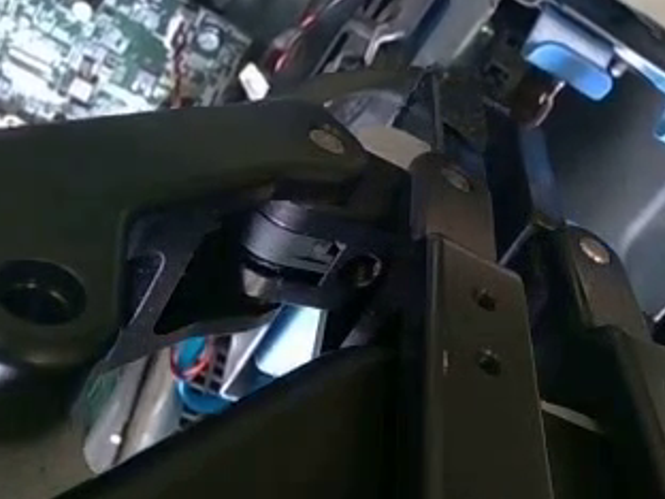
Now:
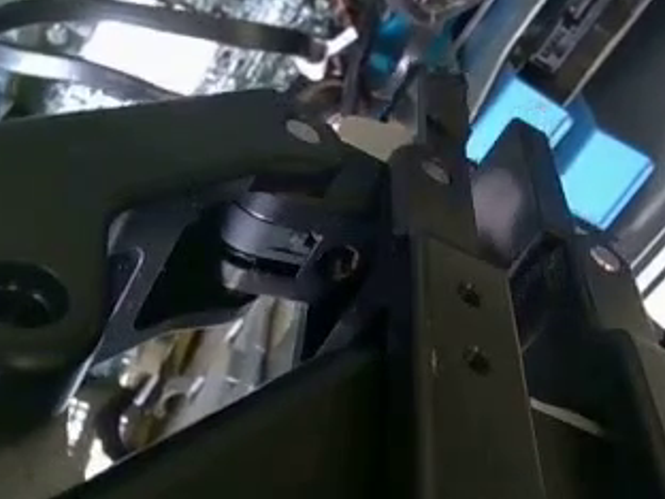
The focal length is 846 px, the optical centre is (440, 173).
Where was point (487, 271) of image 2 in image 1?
on the gripper
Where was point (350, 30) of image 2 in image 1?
hidden
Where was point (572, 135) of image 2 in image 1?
hidden
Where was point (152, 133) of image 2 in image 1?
on the gripper
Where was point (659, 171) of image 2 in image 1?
hidden
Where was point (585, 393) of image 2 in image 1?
on the gripper
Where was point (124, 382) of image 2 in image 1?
out of view
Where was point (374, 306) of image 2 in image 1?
on the gripper
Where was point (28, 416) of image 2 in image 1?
on the gripper
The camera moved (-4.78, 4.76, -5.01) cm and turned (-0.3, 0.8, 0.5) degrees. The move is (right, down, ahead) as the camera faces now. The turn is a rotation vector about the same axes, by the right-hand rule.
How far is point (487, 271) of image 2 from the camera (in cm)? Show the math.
Match in image 1: it moves with the camera, so can't triangulate
Depth ~ 9.7 cm
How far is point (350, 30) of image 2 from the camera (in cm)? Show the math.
Match in image 1: hidden, so can't triangulate
Depth ~ 27.4 cm
